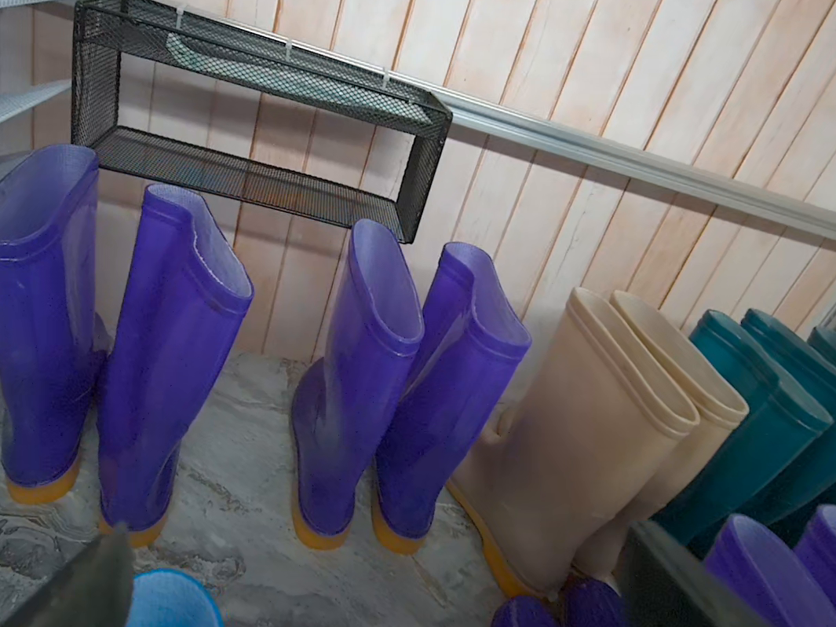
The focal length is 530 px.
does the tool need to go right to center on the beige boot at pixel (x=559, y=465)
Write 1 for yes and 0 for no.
1

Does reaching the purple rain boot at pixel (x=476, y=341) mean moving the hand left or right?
Right.

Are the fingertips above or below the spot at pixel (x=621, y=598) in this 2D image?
Above.

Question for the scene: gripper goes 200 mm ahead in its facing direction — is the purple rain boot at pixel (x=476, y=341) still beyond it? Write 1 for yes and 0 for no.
1

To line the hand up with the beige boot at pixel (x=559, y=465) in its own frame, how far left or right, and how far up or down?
162 mm right and 283 mm down.

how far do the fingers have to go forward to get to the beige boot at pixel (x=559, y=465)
Approximately 272 mm.

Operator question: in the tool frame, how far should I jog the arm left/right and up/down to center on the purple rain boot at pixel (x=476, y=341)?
77 mm right and 154 mm down.

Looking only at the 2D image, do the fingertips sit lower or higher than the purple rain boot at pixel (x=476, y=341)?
Lower.

